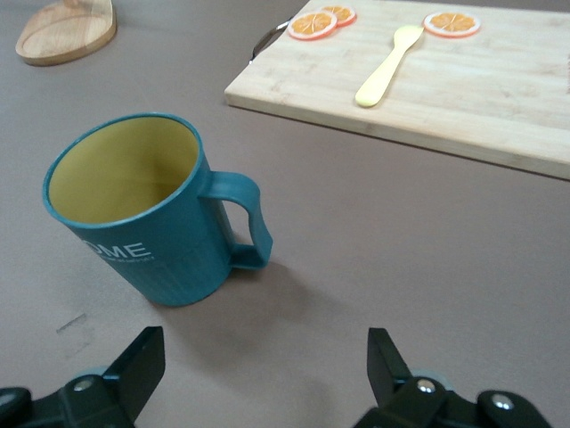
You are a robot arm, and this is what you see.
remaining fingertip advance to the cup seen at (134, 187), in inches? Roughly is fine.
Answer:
3 inches
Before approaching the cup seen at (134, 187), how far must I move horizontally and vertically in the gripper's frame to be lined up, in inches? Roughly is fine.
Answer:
4 inches left, 3 inches up
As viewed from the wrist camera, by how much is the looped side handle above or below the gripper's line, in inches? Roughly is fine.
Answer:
3 inches up
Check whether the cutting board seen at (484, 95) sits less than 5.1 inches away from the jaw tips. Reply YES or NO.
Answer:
NO
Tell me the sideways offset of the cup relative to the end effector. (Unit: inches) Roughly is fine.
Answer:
4 inches left
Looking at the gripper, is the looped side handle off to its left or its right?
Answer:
left
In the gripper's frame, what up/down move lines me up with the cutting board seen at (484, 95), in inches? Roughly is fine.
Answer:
6 inches up
